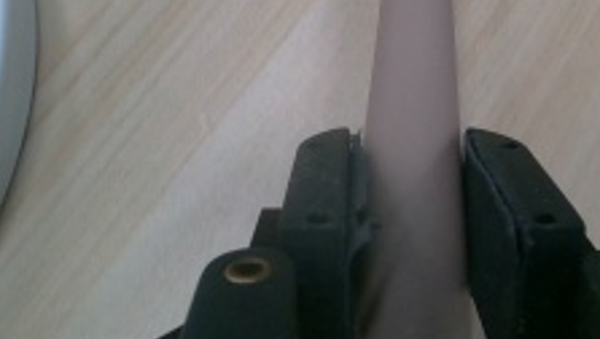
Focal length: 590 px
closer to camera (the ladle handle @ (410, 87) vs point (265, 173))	the ladle handle @ (410, 87)
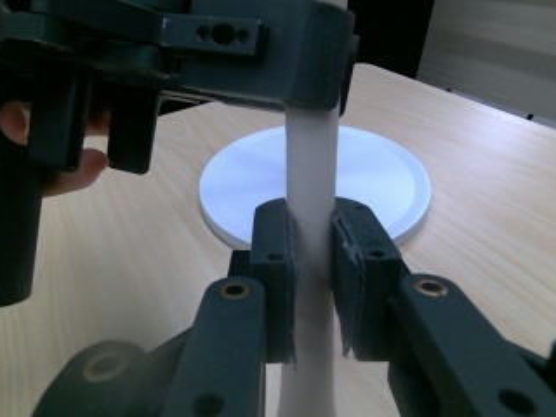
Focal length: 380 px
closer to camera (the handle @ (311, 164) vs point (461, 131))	the handle @ (311, 164)
